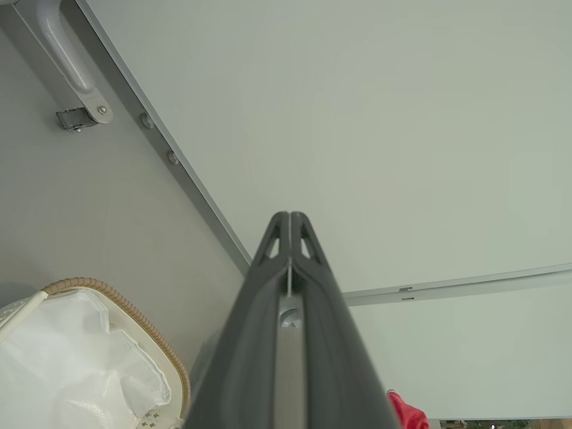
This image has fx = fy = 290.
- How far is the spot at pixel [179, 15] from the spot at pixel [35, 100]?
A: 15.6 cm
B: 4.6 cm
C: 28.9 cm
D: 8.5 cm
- C
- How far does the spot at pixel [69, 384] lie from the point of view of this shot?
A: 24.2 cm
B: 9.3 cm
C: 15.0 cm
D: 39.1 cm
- D
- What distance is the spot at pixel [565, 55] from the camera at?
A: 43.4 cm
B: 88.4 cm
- A
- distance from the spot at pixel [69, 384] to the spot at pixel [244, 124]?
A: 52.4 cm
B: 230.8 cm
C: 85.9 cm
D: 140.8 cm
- A
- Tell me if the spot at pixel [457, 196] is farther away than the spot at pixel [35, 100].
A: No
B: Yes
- B
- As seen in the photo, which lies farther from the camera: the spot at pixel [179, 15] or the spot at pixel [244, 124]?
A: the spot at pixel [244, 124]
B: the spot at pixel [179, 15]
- A
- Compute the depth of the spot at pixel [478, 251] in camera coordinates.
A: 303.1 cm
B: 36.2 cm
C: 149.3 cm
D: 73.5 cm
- D
